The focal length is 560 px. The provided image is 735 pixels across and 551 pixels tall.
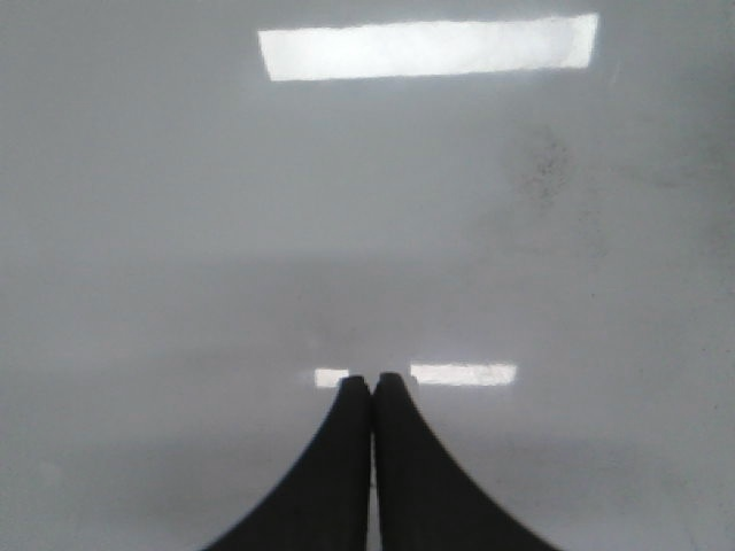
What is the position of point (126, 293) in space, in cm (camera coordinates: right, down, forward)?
(-8.8, 1.1, 20.4)

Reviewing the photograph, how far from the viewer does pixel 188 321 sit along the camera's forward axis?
0.202m

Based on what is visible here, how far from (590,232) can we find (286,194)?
0.111m

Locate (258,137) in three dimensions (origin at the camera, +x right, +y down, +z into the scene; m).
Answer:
(-0.042, -0.047, 0.210)

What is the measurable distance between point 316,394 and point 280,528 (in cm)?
13.4

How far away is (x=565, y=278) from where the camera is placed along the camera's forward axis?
201mm

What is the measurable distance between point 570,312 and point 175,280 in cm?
14.2

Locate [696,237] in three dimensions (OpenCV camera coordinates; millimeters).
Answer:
(115, -9, 202)

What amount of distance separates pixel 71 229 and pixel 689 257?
223 millimetres

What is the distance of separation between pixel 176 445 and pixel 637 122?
0.661ft

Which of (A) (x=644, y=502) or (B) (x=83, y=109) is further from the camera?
(B) (x=83, y=109)

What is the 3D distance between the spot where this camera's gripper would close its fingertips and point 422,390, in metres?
0.083

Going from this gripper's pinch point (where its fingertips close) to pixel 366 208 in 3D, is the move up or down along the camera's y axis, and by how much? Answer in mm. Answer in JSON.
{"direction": "up", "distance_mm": 52}

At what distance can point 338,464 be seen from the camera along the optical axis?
0.080m

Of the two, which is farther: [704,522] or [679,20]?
[679,20]

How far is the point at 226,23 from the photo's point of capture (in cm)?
21.4

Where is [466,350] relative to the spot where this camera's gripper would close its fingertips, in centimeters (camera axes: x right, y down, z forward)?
(3.3, -0.1, 8.2)

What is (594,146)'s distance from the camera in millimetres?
206

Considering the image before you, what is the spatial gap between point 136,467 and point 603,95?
213 mm

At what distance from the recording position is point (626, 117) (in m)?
0.207

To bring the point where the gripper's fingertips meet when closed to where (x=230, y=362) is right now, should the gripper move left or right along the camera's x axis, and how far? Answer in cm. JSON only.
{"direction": "left", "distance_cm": 5.1}

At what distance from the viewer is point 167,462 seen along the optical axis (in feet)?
0.645

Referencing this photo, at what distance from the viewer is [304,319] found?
20.2 cm

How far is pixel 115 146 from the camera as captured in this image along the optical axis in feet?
0.691
